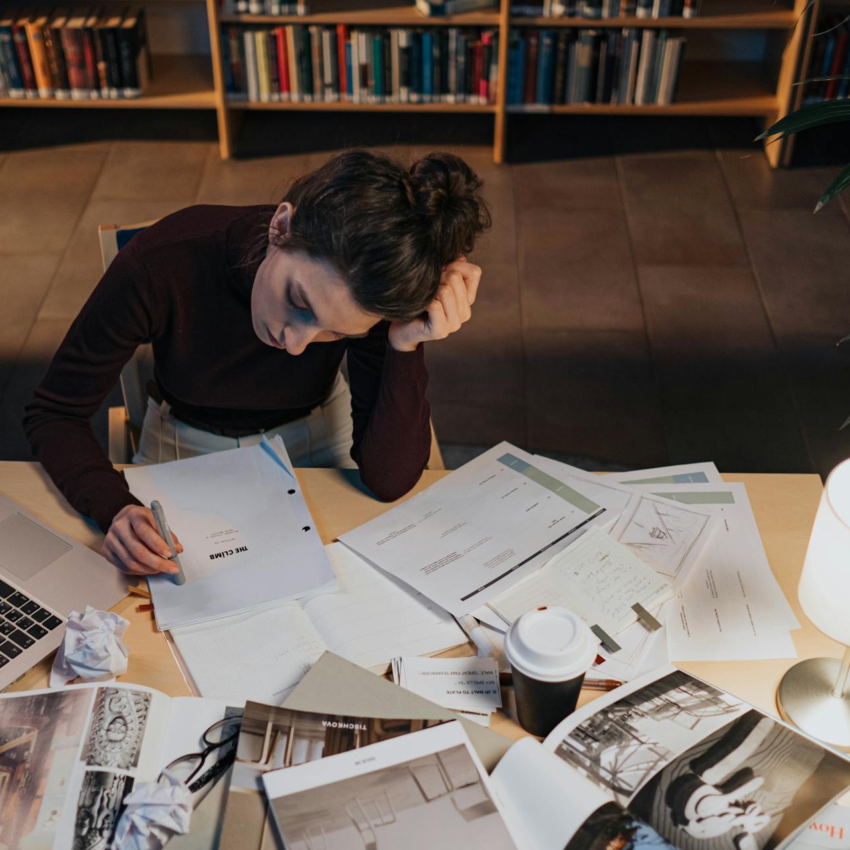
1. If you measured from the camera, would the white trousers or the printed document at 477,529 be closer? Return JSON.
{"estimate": "printed document"}
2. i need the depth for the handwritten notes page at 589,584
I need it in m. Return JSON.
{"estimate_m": 2.10}
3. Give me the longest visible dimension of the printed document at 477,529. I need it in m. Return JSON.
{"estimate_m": 0.29}
